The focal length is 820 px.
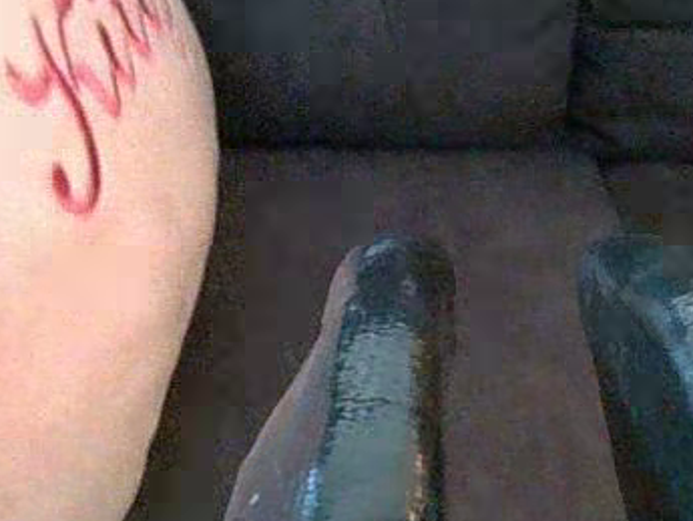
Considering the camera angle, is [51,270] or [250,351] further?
[250,351]

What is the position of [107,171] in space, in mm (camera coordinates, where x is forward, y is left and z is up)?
(297, 83, 31)

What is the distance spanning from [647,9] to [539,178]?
0.118m

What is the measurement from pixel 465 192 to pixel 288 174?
10.6 centimetres

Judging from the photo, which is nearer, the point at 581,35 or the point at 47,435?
the point at 47,435

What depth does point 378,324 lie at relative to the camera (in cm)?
6.9

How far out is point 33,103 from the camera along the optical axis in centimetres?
27.3

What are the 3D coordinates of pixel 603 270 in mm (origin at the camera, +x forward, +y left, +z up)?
(84, -27, -1)

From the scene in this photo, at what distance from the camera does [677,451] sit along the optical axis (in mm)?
62

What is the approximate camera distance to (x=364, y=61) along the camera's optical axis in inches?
19.22

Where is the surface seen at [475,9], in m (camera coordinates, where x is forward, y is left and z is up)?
(0.470, -0.076, 0.147)

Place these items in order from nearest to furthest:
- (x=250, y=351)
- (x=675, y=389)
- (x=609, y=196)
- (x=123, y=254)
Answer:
1. (x=675, y=389)
2. (x=123, y=254)
3. (x=250, y=351)
4. (x=609, y=196)

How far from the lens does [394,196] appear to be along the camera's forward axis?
0.476 metres

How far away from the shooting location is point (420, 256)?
8.1 cm

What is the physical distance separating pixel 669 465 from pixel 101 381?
0.796ft

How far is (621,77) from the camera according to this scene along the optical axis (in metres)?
0.488

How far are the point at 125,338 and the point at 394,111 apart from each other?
26.4 cm

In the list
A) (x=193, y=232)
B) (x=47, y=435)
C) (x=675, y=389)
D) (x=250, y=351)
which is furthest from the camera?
(x=250, y=351)

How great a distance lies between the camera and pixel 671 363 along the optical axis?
2.49 inches

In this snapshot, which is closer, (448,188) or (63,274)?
(63,274)

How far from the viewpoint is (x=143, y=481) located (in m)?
0.345

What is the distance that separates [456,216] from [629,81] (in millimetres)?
144
